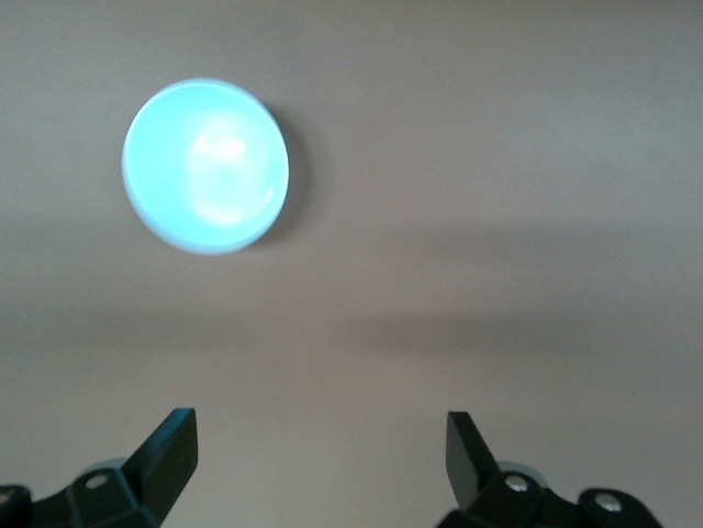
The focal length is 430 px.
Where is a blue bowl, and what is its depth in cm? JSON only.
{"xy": [203, 153], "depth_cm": 34.1}
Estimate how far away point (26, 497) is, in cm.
9.9
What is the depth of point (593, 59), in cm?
33.2
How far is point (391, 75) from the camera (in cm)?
33.4
